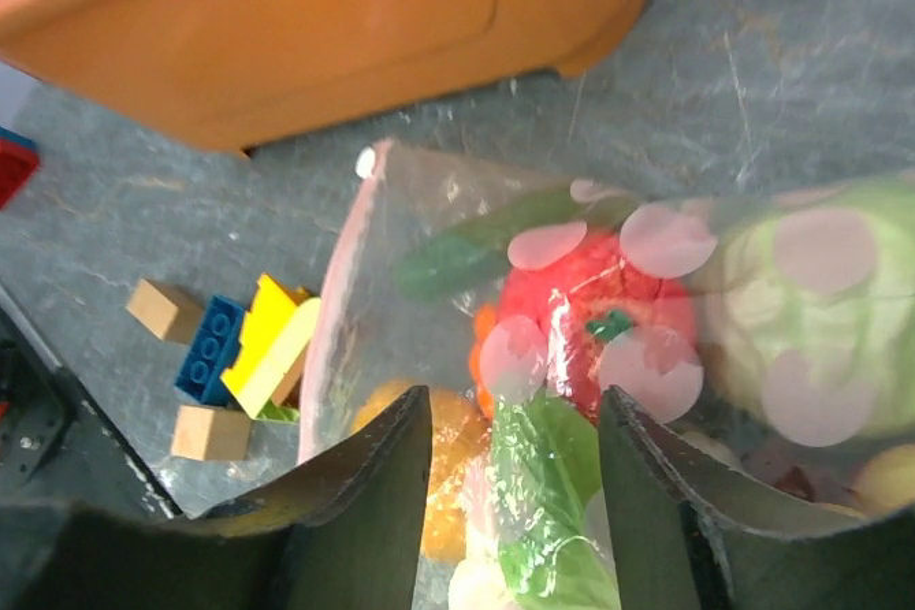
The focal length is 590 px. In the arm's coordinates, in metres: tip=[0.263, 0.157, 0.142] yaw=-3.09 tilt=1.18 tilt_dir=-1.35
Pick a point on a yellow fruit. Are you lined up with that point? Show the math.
Yellow fruit: pixel (912, 472)
Spot straight below the gripper: (543, 406)
Offset right in the image ≈ 0.093 m
Offset up in the image ≈ -0.019 m
Image right, in the arm's axes = (cos(yaw), sin(yaw)) = (cos(-3.09), sin(-3.09)) = (-0.999, -0.052)
Image up, in the arm's axes = (-sin(yaw), cos(yaw)) = (0.052, -0.999)
Move = offset right × image right + offset up × image up = 0.093 × (-0.999, -0.052) + (-0.019) × (0.052, -0.999) = (-0.094, 0.014) m
Target = tip + move = (0.263, 0.157) + (-0.094, 0.014) = (0.169, 0.171) m
Length of the move = √((-0.094)² + 0.014²) = 0.095 m
Lined up (within 0.02 m)? 0.095 ≥ 0.02, so no
